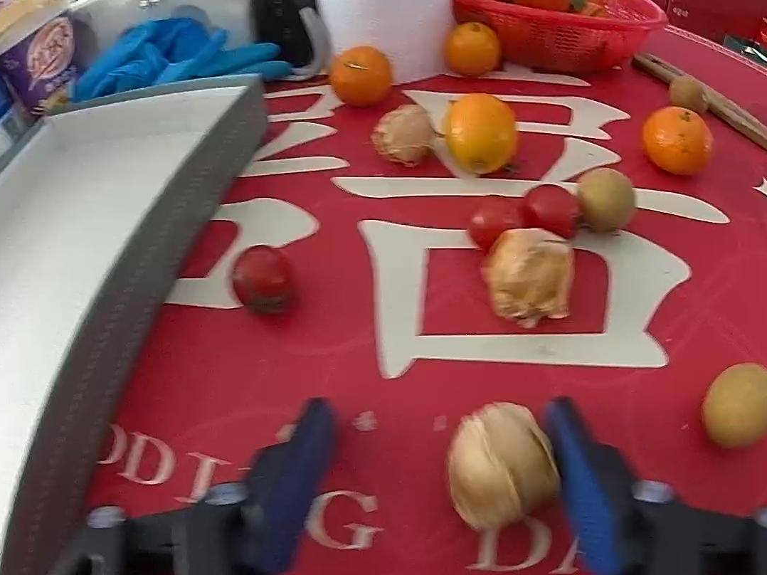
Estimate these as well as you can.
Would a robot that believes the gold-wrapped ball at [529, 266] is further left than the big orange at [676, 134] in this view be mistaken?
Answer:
No
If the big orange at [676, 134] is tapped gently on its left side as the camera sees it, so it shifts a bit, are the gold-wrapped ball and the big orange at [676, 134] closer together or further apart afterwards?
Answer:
Further apart
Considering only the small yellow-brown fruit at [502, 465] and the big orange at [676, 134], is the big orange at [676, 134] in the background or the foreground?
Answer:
The background
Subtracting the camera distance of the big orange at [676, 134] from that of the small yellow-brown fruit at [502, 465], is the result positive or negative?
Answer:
Negative
